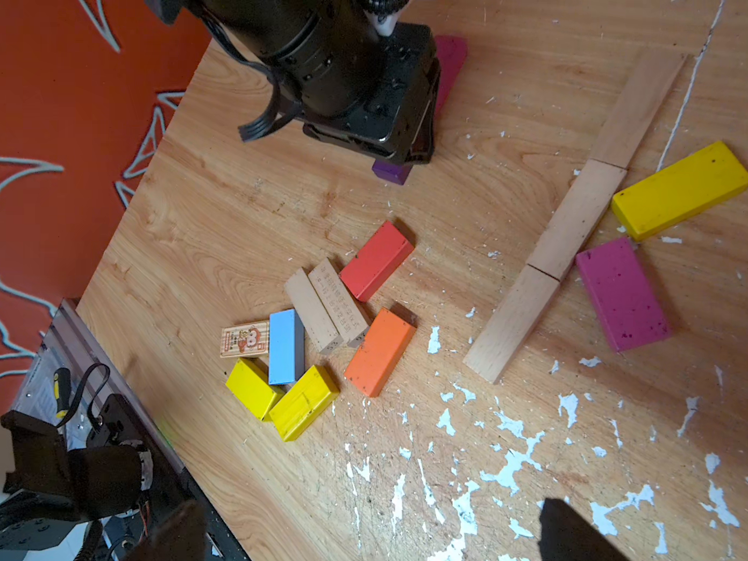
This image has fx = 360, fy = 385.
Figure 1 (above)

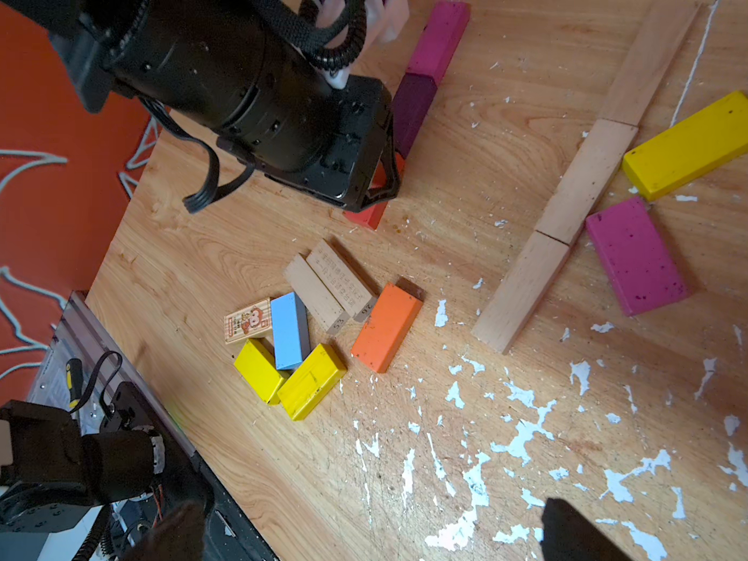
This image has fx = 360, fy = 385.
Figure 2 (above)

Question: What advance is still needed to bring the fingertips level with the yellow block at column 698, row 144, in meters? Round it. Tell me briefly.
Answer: 0.16 m from the fingertips.

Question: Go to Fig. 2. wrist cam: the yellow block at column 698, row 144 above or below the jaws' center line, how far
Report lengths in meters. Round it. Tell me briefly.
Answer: 0.08 m up relative to the gripper axis.

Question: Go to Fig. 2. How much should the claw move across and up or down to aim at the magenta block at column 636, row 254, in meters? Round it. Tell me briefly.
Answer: Go 0.15 m right and 0.02 m up.

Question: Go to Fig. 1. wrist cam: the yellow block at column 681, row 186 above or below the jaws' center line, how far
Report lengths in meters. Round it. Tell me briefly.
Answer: Should be 0.06 m up.

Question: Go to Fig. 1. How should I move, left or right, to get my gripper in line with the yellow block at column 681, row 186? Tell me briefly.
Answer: Right, judging by the image.

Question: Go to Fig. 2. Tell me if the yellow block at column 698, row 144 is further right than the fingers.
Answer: Yes.

